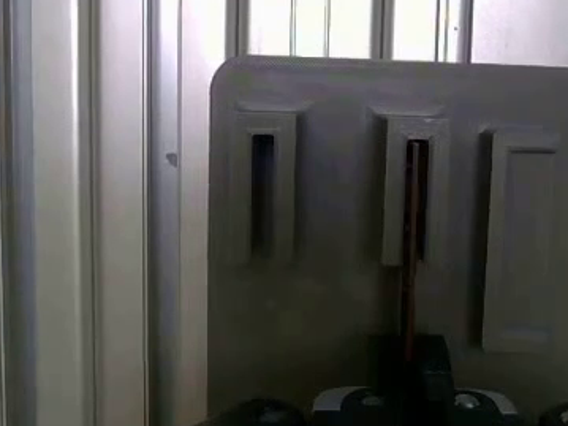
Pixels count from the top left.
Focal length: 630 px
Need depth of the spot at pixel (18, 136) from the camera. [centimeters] 18 centimeters.
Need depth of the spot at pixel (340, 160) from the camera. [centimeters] 16 centimeters.
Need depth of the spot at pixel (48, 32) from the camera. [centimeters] 17 centimeters.
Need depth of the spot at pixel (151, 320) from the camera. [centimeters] 18 centimeters.
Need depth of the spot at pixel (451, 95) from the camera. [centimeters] 16 centimeters.
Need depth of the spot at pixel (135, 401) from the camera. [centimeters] 19 centimeters.
